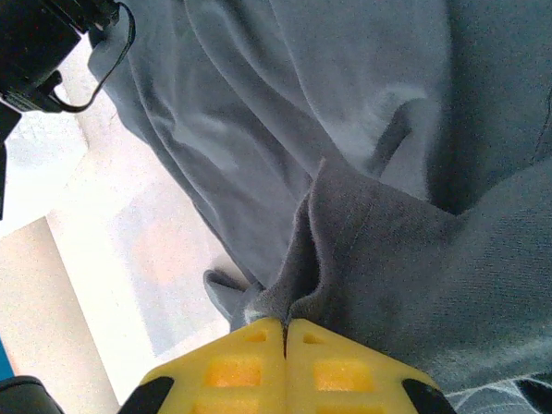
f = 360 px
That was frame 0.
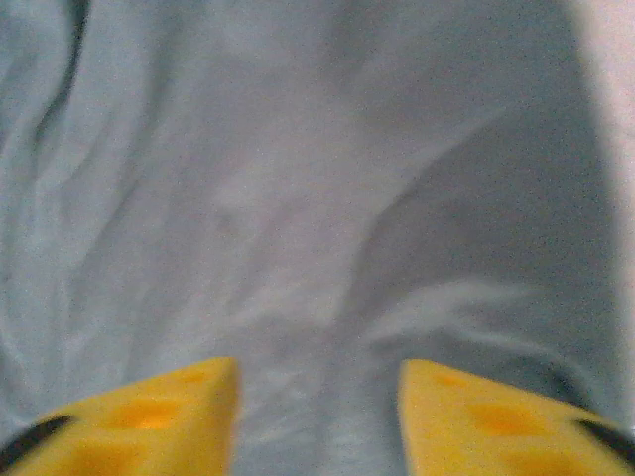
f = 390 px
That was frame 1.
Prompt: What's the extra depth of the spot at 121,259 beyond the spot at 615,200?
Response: 111 mm

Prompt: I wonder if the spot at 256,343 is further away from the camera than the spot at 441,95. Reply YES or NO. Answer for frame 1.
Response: YES

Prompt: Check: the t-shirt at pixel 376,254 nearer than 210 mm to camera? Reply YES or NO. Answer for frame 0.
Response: YES

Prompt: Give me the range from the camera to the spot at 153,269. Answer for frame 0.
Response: 464 mm

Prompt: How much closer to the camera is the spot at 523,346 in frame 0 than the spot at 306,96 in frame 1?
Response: 66 mm

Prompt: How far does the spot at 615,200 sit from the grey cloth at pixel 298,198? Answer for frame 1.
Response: 123 mm

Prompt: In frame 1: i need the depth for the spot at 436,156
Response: 155 mm

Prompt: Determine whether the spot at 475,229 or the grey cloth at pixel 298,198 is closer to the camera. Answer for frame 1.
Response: The spot at 475,229

